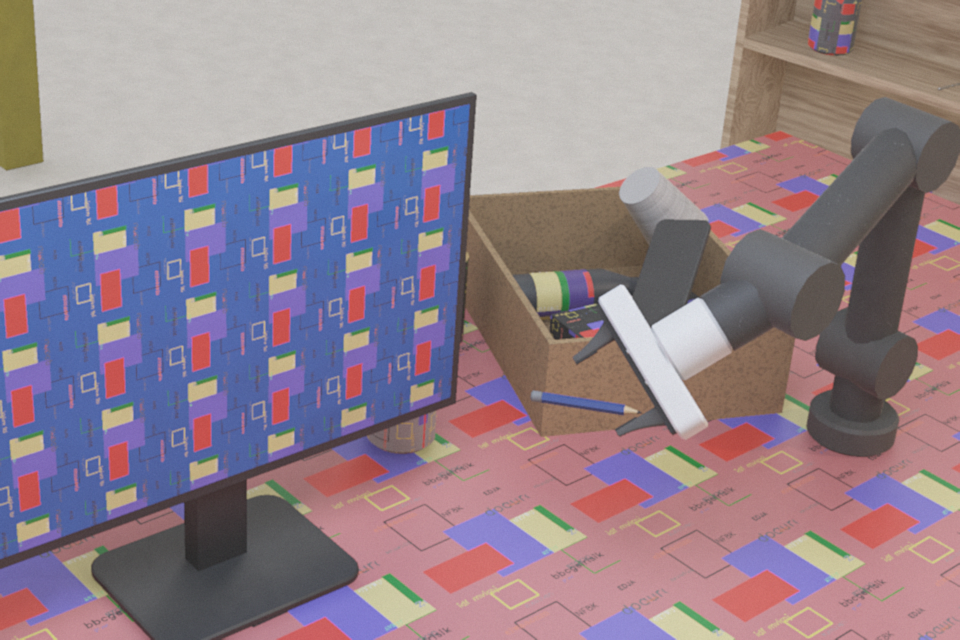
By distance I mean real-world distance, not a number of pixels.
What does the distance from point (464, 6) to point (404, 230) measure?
462.0 centimetres

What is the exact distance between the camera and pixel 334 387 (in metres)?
1.585

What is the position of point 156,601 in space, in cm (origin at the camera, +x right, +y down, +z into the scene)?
(-30.3, 26.3, 153.8)

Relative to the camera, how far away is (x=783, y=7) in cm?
293.0

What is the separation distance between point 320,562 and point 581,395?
0.390 m

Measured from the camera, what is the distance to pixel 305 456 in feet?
5.244

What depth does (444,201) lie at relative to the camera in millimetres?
1578

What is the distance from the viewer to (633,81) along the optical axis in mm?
5453

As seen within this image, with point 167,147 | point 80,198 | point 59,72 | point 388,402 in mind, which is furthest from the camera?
point 59,72

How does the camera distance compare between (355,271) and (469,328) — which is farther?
(469,328)

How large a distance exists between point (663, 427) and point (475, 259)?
0.339m

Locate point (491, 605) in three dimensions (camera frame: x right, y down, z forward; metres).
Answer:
(0.011, 0.275, 1.582)

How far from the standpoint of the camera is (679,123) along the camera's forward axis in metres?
5.139

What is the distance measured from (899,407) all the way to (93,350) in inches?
39.98

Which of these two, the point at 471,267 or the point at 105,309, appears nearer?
the point at 105,309

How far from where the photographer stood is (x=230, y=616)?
1526 millimetres

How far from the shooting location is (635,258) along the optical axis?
225.0 cm
